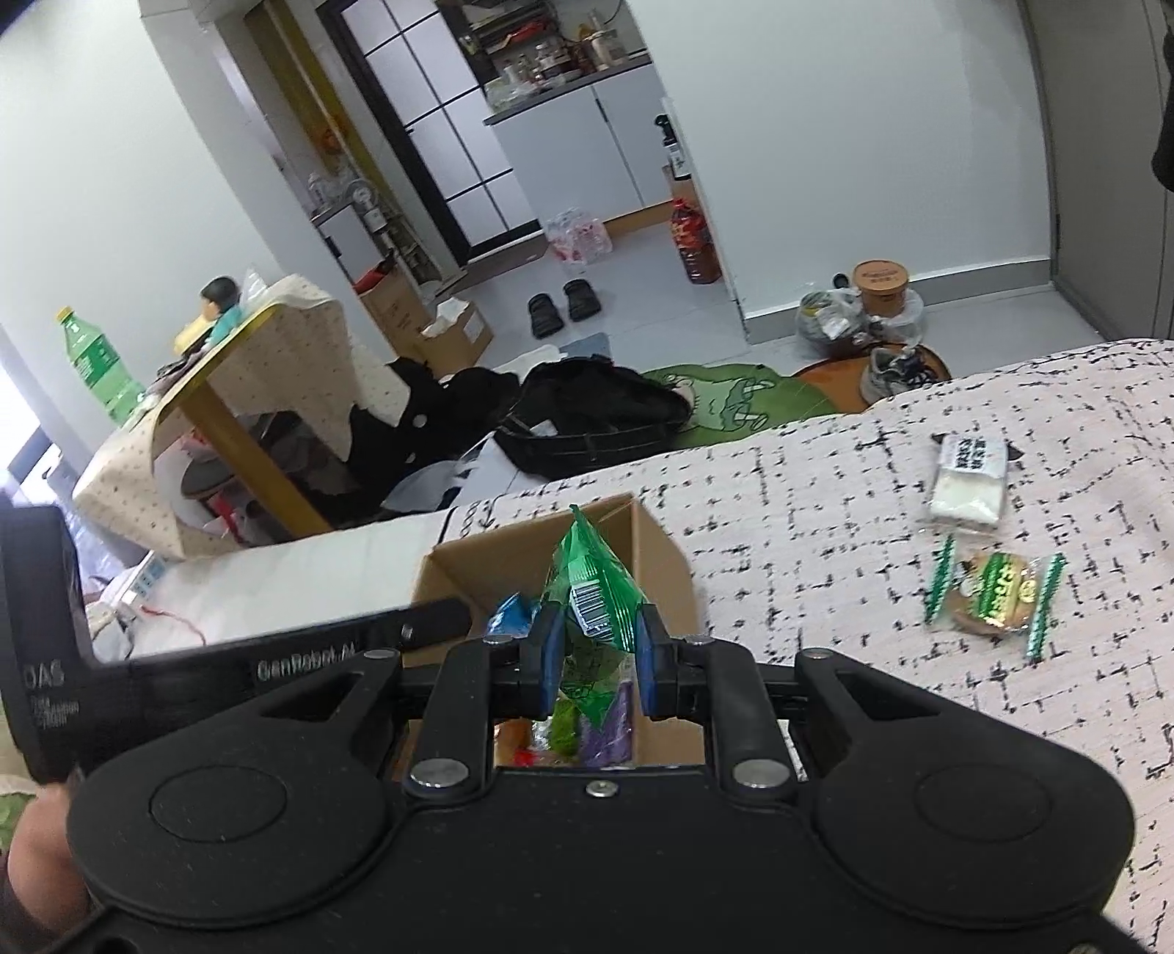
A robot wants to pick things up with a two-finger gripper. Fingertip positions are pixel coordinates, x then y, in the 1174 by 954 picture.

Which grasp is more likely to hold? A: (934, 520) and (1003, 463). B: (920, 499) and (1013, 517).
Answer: B

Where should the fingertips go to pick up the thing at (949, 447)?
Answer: [[923, 481], [1018, 501]]

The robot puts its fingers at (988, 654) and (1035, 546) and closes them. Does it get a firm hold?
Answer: Yes

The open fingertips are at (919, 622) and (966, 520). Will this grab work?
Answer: No

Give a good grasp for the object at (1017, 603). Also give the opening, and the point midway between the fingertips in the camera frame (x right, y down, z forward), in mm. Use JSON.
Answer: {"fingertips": [[978, 651], [1005, 550]], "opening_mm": 72, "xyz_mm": [232, 67, 258]}

